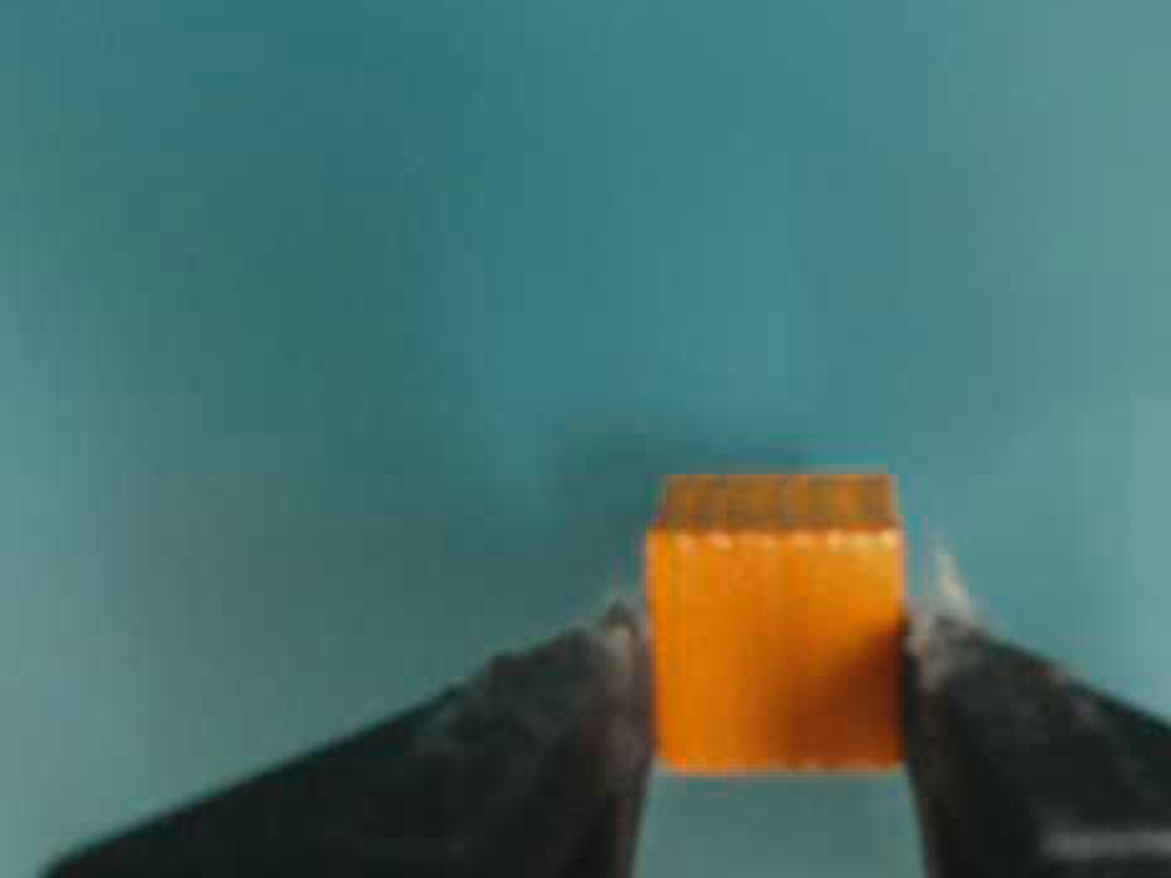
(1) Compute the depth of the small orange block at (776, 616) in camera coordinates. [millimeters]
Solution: 151 millimeters
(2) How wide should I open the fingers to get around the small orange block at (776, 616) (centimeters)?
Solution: 2.3 centimeters
